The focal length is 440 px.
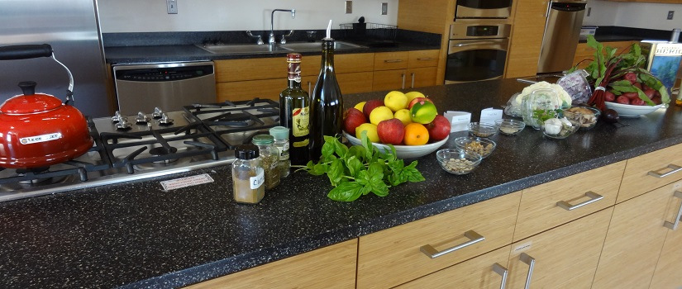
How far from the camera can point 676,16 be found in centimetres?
486

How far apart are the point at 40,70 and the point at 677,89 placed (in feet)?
10.4

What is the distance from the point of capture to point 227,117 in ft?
4.47

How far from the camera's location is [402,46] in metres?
3.61

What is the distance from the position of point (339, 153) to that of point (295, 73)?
0.20 meters

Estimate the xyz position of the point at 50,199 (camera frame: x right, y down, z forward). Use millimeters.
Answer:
(-577, 109, 877)

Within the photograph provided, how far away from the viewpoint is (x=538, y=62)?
4336 millimetres

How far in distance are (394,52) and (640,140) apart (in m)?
2.21

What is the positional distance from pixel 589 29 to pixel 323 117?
468 cm

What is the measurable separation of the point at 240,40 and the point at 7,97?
5.13 ft

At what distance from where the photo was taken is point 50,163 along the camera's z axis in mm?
918

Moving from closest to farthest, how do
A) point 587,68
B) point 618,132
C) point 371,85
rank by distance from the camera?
point 618,132
point 587,68
point 371,85

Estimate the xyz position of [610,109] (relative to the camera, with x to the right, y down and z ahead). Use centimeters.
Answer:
(95, -12, 156)

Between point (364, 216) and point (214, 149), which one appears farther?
point (214, 149)

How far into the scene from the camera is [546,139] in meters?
1.37

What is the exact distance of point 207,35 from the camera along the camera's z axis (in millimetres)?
3260

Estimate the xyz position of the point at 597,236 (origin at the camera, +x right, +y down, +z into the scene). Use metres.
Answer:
(0.81, 0.29, 1.40)

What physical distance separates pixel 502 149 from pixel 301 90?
623mm

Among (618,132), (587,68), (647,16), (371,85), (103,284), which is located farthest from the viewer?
(647,16)

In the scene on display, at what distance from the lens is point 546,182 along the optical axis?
3.75ft

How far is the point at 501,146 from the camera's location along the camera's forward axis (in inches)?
51.2

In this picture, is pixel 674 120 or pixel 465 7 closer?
pixel 674 120

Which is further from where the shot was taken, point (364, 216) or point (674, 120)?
point (674, 120)
